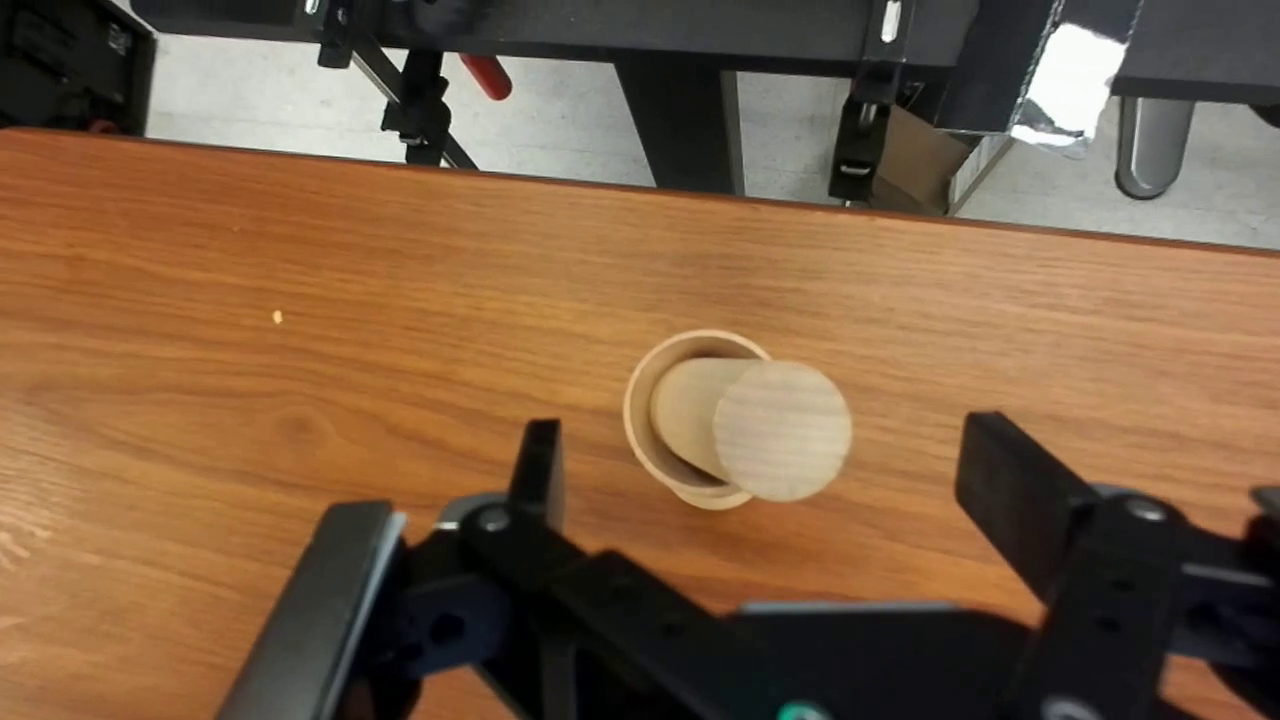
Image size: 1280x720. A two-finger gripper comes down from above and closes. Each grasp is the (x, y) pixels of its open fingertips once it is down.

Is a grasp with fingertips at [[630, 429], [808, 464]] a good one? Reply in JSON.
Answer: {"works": false, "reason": "finger_hits_object"}

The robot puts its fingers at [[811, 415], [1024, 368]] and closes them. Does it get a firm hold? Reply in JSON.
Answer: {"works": false, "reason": "finger_hits_object"}

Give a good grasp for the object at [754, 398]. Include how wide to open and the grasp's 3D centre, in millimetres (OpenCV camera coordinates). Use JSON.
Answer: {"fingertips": [[675, 421], [887, 460]], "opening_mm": 50, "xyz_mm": [33, 19, 173]}

